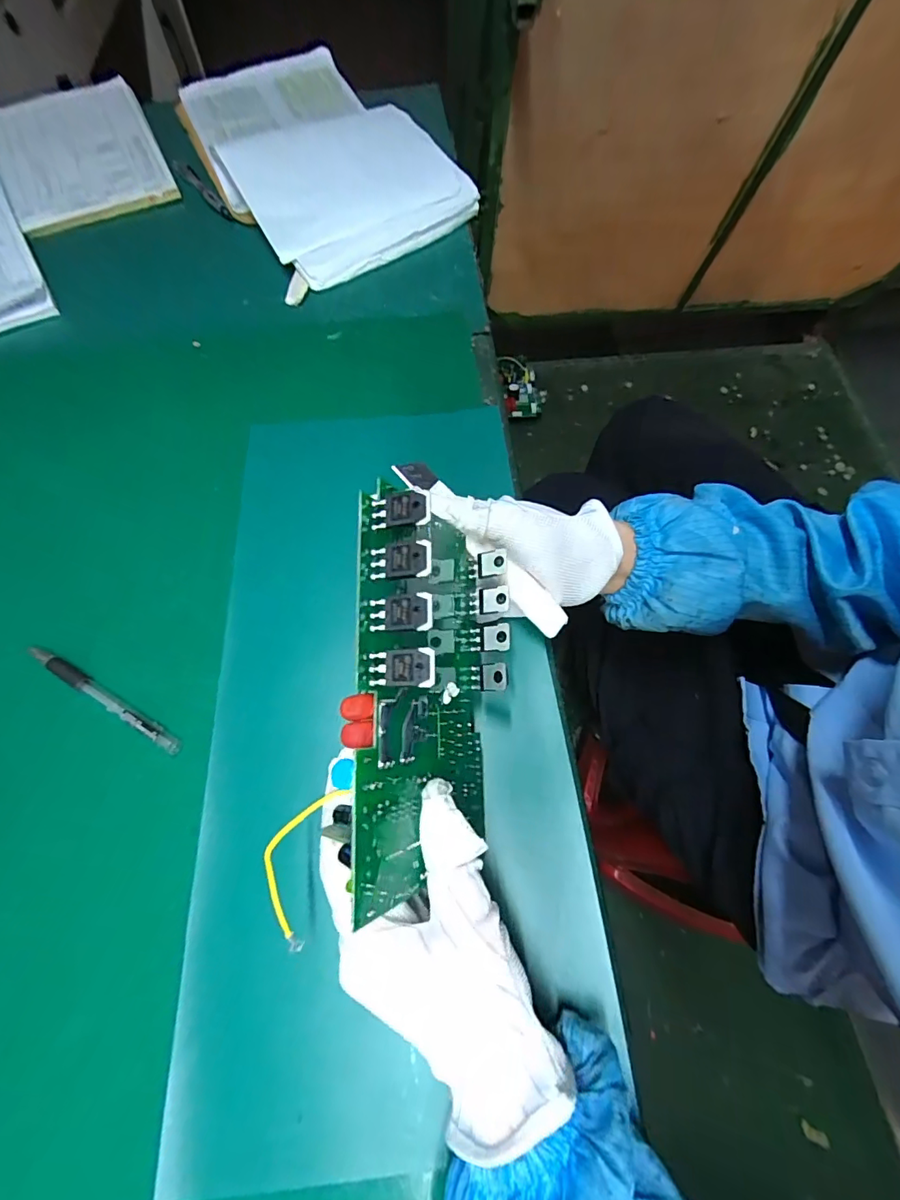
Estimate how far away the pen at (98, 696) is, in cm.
32.0
